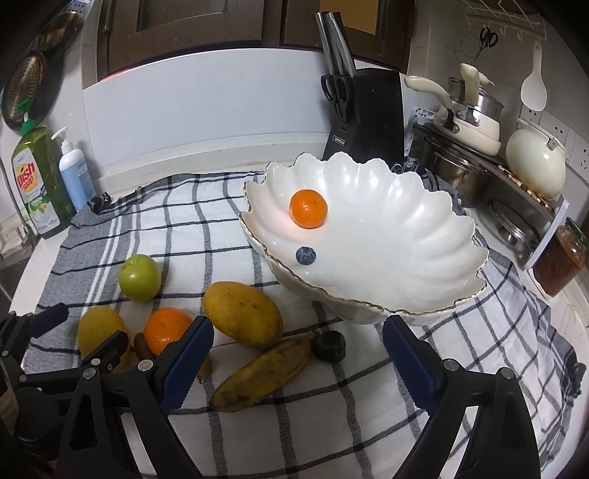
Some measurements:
**Depth of the point at x=133, y=140 from the viewer (inches)? No need to be exact. Digits only.**
13

**What is the depth value of the point at x=154, y=104 (inches)? No need to be exact. Digits only.**
12

**Please verify whether the lens is less than 20 in from the point at x=313, y=241. Return a boolean.**
true

**Which one is less deep in the scene, the point at x=208, y=191 or the point at x=395, y=304?**
point at x=395, y=304

**So how far away from us is the point at x=378, y=252 in this picture (inches)? No need to be exact. Digits only.**
11

**Estimate the camera's range to the point at x=131, y=233. Answer in inches. No need to be exact. Digits only.**
11

